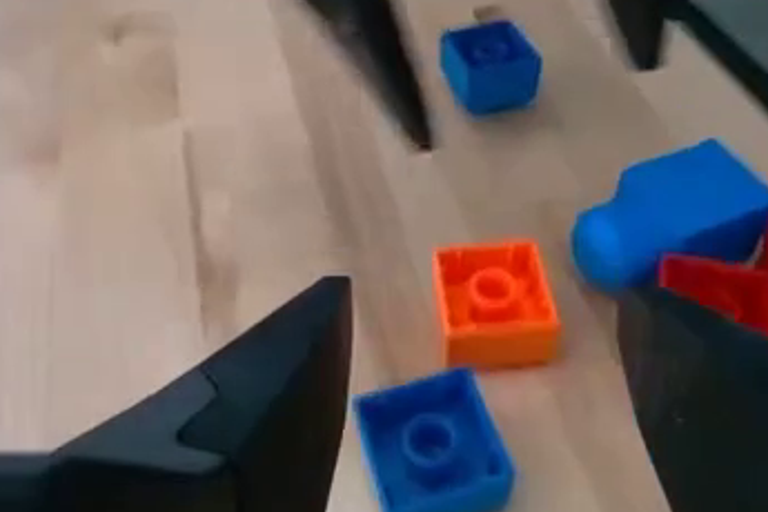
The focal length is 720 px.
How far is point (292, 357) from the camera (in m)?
0.079
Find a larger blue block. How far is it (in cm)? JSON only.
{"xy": [682, 212], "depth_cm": 22.0}
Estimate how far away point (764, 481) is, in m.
0.069
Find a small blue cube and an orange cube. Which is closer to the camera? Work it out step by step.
Small blue cube: pixel (435, 448), depth ≈ 18.4 cm
Orange cube: pixel (497, 301), depth ≈ 21.6 cm
Compare the depths: 18.4 < 21.6
Closer: small blue cube
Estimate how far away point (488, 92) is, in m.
0.290
